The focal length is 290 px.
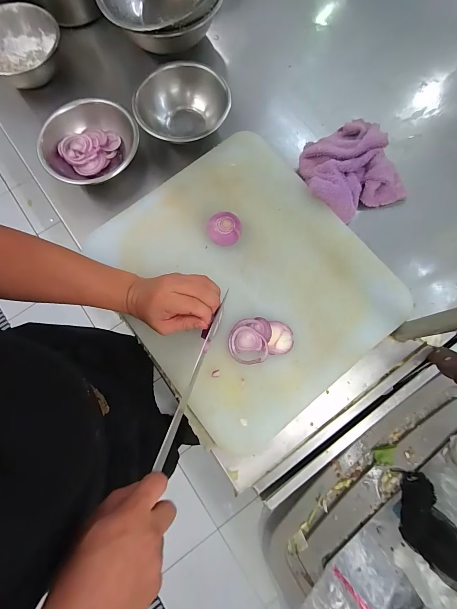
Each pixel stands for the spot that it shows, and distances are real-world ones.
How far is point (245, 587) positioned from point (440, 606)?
89.2cm

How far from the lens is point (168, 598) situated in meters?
1.089

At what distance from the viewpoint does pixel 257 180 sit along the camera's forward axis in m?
0.464

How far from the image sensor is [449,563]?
0.442 metres

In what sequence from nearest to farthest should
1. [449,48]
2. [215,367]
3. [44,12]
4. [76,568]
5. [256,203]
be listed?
[76,568] < [215,367] < [256,203] < [44,12] < [449,48]

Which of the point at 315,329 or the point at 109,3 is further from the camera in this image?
the point at 109,3

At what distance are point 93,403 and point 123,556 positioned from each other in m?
0.162

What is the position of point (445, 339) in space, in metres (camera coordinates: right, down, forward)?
(0.323, 0.052, 0.440)

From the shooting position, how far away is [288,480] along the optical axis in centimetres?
40.3

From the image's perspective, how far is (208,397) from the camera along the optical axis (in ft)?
1.289

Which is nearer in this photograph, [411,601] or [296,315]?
[296,315]

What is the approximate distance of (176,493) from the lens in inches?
47.85

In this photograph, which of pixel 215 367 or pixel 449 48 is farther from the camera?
pixel 449 48

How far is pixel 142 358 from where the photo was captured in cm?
63.2

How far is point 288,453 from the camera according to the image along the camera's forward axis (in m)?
0.406

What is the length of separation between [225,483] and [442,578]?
2.937ft

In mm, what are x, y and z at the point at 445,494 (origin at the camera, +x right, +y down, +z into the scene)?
(350, 306, 475)

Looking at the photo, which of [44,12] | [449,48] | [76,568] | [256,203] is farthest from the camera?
[449,48]

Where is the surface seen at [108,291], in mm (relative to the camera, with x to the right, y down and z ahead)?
(-150, -16, 370)

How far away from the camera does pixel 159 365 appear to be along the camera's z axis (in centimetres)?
41.9

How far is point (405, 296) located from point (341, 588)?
461mm

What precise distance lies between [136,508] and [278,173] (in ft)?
1.510

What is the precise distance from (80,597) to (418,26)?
1167 mm
